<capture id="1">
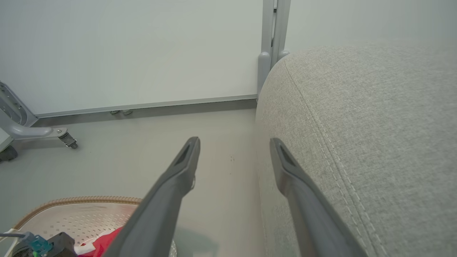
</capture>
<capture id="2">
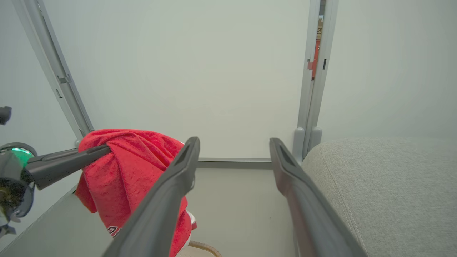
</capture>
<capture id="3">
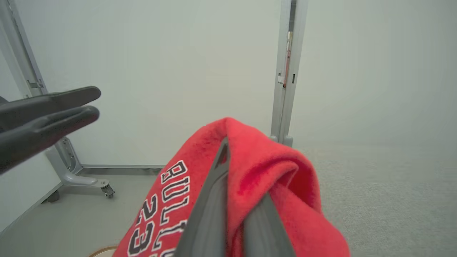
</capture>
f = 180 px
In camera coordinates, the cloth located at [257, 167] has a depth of 2.9 inches.
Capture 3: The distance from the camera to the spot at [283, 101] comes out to 27.7 inches.
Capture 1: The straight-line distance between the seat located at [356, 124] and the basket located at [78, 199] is 17.6 inches.
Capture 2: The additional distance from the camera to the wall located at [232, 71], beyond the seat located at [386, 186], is 14.6 inches.
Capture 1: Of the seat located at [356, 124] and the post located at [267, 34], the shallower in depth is the seat.
